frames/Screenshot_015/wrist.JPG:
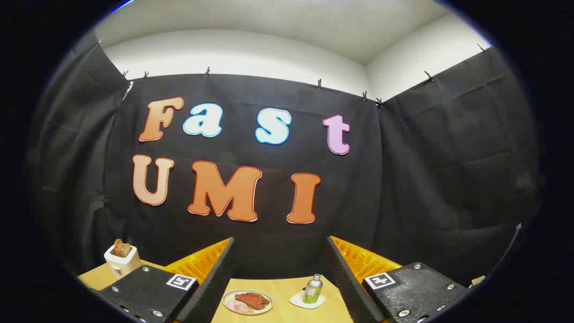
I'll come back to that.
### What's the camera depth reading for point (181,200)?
28.6 inches

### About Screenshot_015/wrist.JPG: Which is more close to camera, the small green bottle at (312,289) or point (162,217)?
The small green bottle at (312,289)

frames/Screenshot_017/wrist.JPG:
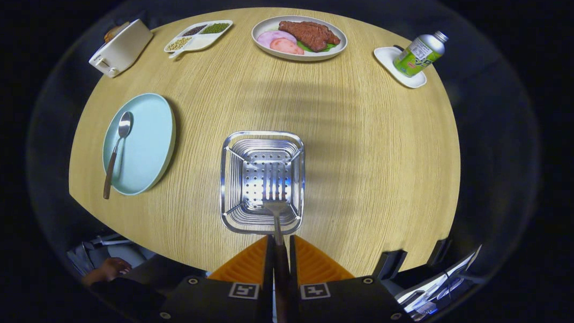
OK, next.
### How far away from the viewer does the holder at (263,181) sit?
9.4 inches

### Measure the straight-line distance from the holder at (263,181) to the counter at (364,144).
6.7 inches

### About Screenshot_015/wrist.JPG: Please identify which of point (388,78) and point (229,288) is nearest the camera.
Point (229,288)

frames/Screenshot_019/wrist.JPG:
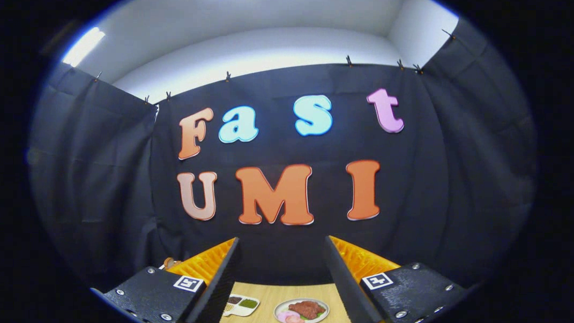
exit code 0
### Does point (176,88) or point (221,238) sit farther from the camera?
Point (176,88)

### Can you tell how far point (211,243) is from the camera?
30.9 inches

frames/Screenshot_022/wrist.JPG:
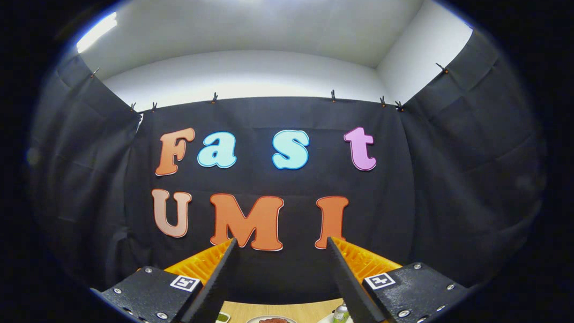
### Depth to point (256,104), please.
38.7 inches

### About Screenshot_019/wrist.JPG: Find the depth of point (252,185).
31.0 inches

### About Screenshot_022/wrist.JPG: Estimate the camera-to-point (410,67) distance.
51.7 inches

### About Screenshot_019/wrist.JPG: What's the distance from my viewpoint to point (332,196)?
28.6 inches

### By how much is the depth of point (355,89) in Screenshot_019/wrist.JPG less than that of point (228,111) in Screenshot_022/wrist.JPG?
6.2 inches

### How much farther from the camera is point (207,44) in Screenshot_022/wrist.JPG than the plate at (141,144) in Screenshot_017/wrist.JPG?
53.9 inches

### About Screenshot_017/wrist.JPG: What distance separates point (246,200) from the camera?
9.3 inches

